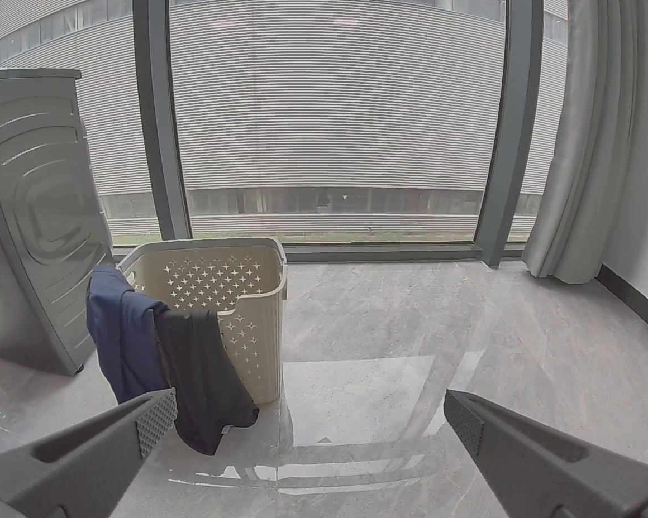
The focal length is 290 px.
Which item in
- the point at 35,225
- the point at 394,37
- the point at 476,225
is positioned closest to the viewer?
the point at 35,225

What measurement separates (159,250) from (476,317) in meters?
1.07

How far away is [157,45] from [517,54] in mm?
1431

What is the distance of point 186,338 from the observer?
0.48m

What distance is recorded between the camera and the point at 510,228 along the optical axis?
4.444 ft

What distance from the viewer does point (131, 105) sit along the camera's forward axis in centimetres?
95.3

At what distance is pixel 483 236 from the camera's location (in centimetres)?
137.0

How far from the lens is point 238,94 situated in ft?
3.34

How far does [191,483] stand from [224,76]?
4.257 feet

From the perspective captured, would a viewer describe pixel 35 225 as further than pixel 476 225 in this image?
No

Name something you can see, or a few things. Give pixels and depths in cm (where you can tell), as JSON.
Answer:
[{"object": "black garment", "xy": [202, 372], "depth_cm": 50.9}, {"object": "grey washing machine", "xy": [28, 211]}, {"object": "beige laundry basket", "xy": [251, 288]}, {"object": "blue garment", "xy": [118, 337], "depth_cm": 44.4}]

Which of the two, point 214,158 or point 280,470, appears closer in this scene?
point 280,470

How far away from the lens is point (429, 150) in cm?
120.3

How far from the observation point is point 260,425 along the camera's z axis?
628 mm

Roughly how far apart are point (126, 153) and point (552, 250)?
194.3 cm

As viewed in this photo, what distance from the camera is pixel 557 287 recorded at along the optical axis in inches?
46.27

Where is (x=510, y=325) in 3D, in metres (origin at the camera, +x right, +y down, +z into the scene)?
(0.690, 0.247, 0.963)

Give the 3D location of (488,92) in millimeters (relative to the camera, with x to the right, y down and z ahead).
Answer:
(746, -731, 1084)
